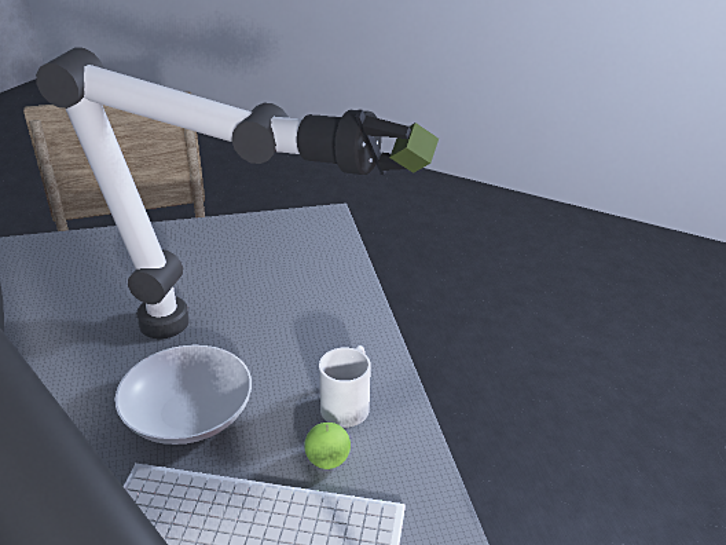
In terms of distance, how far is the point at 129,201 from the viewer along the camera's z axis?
1.09 m

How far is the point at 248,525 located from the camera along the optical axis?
35.18 inches

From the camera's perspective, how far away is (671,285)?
2.75 meters

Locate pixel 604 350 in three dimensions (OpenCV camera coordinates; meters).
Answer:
(0.802, 0.258, 2.447)

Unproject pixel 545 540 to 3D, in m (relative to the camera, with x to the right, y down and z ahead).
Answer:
(0.458, 0.671, 1.847)

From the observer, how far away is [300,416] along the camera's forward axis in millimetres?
1065

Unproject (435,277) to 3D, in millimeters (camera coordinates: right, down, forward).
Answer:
(272, 18, 2776)

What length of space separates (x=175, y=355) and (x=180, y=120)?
0.35 metres

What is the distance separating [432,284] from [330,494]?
1844 millimetres

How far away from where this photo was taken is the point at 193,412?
3.488 feet

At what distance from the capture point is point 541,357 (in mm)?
2414

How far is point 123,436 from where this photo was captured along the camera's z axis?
3.373 feet

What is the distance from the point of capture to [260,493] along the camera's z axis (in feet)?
3.06

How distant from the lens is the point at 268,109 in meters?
1.02

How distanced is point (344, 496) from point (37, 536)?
23.42 inches
